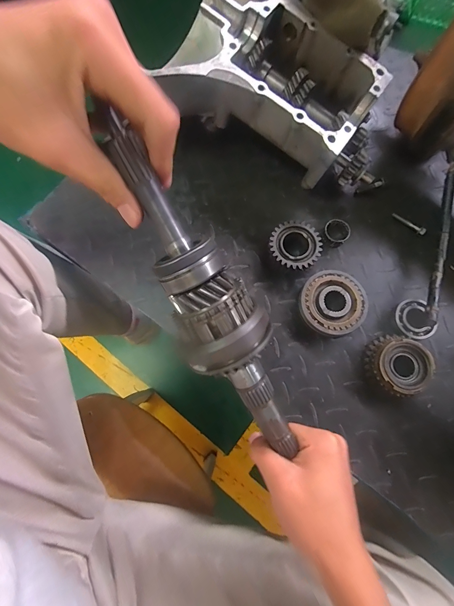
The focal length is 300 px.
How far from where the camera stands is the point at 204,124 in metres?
0.461

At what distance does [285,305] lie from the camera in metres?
0.385

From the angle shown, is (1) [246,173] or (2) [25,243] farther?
(1) [246,173]

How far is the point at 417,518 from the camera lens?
32.2 cm

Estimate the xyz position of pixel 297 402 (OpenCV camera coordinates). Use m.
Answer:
(0.084, 0.118, 0.354)

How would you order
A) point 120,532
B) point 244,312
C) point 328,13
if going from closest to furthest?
point 244,312 → point 328,13 → point 120,532

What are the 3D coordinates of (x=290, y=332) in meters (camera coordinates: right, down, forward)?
(0.079, 0.037, 0.374)

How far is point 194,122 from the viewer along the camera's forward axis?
18.03 inches

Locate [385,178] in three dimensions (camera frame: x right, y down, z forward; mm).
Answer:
(224, -175, 423)

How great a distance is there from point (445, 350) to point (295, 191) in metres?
0.284

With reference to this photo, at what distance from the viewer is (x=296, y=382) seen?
0.359 meters

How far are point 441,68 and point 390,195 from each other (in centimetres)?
14.8

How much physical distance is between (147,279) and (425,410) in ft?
1.218

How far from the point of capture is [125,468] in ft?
1.873

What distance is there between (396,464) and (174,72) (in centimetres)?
49.3

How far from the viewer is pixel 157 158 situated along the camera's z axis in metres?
0.173

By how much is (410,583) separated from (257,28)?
2.060 feet

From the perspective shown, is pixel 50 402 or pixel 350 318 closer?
pixel 350 318

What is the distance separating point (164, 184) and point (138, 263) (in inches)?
8.42

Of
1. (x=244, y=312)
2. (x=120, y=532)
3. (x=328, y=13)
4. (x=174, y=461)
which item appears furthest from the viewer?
(x=174, y=461)

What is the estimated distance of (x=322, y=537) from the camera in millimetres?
225

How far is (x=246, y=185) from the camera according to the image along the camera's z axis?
428mm

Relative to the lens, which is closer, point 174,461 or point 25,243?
point 25,243
